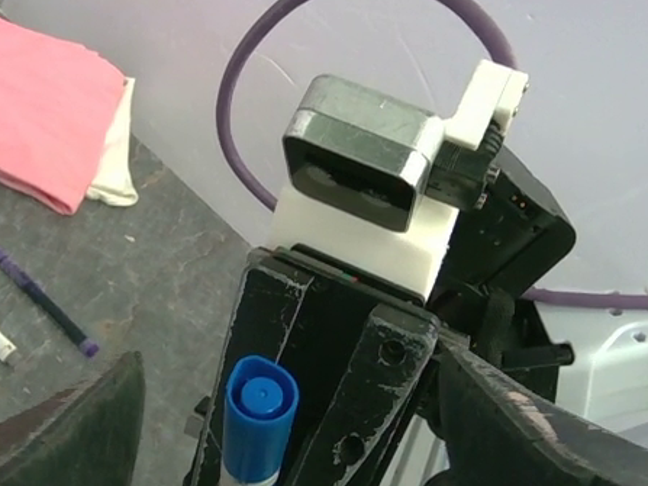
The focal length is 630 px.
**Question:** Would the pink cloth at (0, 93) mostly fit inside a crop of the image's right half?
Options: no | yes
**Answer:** no

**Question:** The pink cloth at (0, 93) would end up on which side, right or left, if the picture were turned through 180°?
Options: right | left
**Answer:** right

